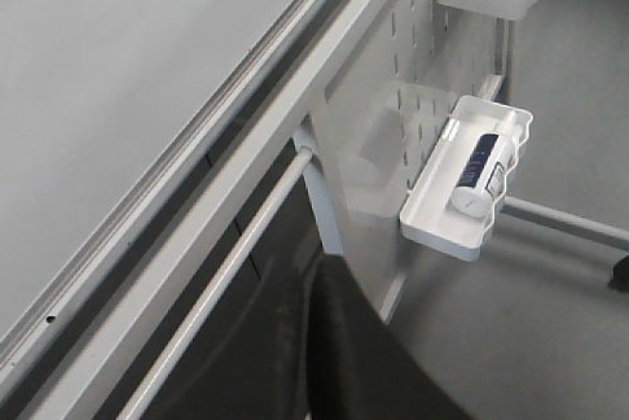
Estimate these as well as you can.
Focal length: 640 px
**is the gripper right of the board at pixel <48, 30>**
yes

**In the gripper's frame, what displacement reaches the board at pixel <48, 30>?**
left: 3.3 inches, up: 1.0 inches, forward: 4.4 inches

